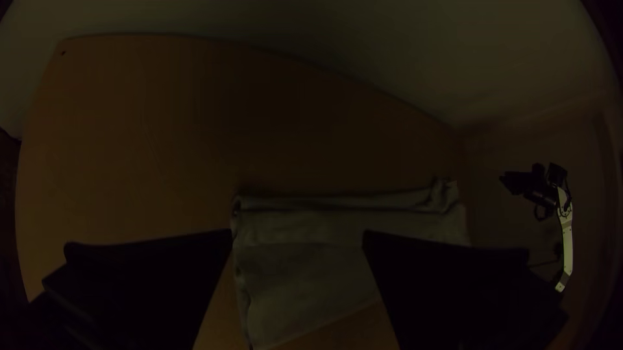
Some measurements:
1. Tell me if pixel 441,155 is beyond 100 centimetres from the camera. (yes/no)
no
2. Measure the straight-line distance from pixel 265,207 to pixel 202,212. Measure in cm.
6.9 centimetres
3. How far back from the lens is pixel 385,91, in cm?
47.5 centimetres
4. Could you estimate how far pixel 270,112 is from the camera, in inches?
10.9 inches
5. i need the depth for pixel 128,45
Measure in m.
0.186 metres
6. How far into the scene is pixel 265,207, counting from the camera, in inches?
9.6 inches
